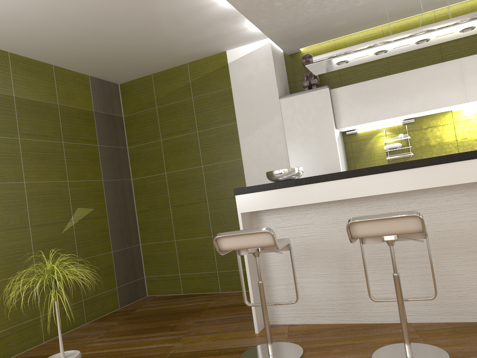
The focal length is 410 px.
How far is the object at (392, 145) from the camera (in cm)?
439.9
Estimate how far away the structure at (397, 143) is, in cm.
441.0
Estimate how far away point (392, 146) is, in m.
4.37
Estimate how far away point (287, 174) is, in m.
3.38
